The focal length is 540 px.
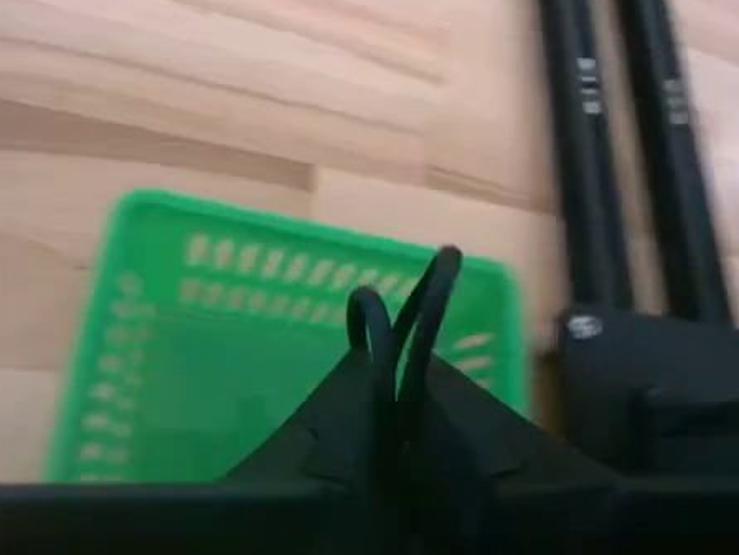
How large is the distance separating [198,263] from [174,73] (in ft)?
0.337

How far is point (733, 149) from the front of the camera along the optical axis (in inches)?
12.55

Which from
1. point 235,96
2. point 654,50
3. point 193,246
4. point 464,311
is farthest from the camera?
point 654,50

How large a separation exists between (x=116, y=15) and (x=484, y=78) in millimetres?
174

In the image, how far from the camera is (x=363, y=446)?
0.066m

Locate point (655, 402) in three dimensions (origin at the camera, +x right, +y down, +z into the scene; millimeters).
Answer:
(105, 46, 201)

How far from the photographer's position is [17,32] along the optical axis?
0.196m

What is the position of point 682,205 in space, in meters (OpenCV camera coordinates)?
(0.152, -0.035, 0.268)

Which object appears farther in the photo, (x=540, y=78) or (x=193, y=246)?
(x=540, y=78)

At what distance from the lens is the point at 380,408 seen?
0.262 feet

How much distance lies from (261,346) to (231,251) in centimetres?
4.7

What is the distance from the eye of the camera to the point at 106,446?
15.8 cm

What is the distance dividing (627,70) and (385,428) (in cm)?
29.6

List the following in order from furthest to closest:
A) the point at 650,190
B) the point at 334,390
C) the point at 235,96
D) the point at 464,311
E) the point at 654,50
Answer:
the point at 654,50 > the point at 650,190 > the point at 235,96 > the point at 464,311 > the point at 334,390

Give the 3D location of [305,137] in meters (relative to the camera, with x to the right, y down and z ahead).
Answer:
(-0.027, -0.059, 0.227)

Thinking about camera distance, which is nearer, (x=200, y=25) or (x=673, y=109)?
(x=200, y=25)

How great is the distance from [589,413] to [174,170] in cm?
17.9

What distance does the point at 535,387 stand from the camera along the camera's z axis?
0.741 feet

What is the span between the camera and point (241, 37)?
0.232 metres

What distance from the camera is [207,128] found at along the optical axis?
0.212 metres

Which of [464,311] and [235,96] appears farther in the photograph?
[235,96]

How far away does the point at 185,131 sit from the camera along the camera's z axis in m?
0.208

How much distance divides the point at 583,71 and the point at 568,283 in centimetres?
11.7
